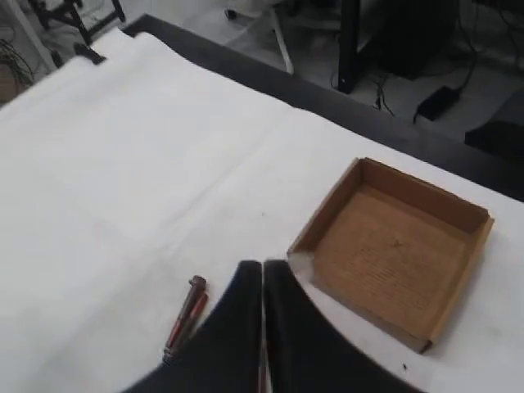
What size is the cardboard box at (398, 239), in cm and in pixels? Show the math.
Actual span ≈ 16.3 cm
Endpoints: (354, 309), (433, 185)
Span in the image = √((433 − 354)² + (309 − 185)²) = 147 px
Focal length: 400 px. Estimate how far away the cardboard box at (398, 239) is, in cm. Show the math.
Depth = focal length × actual span / span in the image = 400 × 16.3 / 147 = 44.4 cm
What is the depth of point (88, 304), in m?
0.45
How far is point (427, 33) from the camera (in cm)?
157.1
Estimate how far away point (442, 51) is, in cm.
173.7
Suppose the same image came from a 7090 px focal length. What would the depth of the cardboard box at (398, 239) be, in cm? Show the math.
Depth = focal length × actual span / span in the image = 7090 × 16.3 / 147 = 786.2 cm
